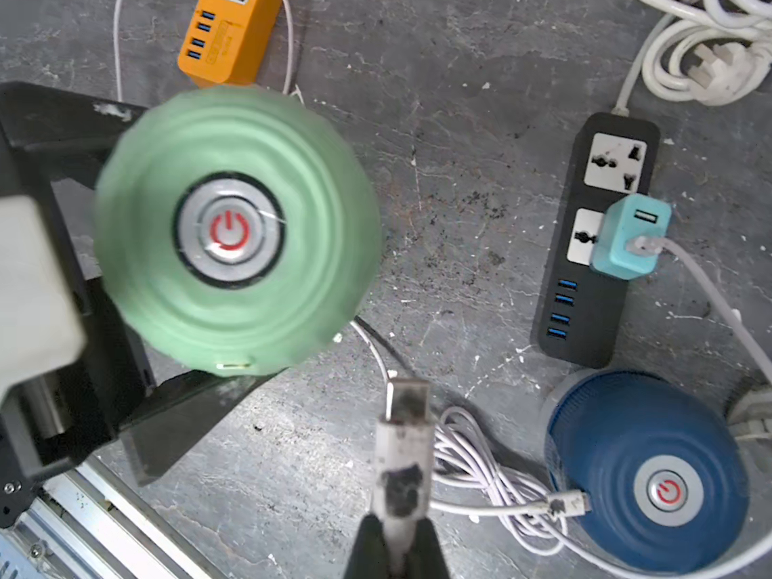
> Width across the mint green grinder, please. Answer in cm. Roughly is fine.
I'd put it at 8 centimeters.
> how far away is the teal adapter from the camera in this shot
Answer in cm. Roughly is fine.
About 26 centimeters.
